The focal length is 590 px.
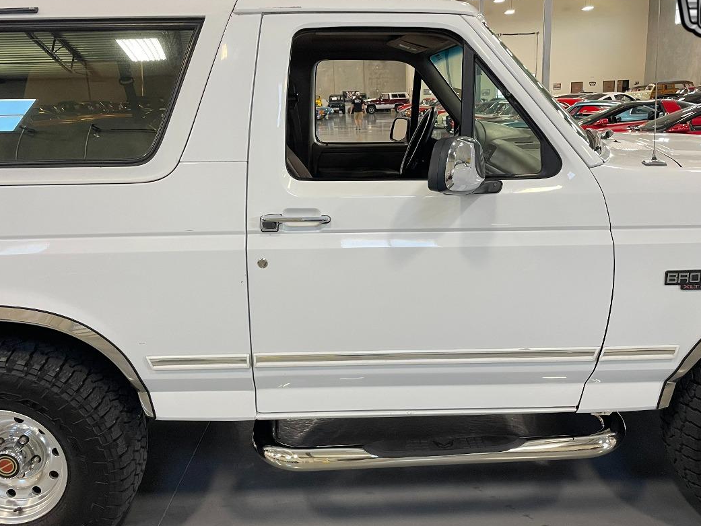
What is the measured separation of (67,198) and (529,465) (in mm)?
2355

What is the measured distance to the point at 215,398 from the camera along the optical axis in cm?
225

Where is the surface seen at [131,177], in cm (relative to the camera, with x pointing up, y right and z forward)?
(29, -75, 203)

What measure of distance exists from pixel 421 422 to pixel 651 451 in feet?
3.97

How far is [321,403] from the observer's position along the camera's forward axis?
2.26 meters

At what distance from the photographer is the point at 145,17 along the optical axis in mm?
2082

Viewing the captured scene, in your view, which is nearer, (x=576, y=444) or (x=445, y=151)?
(x=445, y=151)

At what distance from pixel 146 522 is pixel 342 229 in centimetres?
161

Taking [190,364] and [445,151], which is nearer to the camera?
[445,151]

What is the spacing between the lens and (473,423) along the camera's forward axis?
270cm

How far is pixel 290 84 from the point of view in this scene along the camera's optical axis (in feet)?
10.8

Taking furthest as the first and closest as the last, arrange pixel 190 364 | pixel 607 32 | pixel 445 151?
pixel 607 32
pixel 190 364
pixel 445 151

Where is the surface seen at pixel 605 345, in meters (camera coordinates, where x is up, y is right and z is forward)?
(-0.30, 0.94, 2.15)

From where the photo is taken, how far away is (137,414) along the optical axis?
2.37 meters

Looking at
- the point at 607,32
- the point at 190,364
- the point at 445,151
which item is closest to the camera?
the point at 445,151

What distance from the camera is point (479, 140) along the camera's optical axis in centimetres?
221

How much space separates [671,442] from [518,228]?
1.12 meters

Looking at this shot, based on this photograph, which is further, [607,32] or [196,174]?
[607,32]

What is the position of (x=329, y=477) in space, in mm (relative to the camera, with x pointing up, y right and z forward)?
(-1030, -99, 2863)

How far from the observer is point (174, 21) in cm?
208

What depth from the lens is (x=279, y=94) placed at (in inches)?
81.6

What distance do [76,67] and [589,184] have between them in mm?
1868

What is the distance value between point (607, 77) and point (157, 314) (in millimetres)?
36304
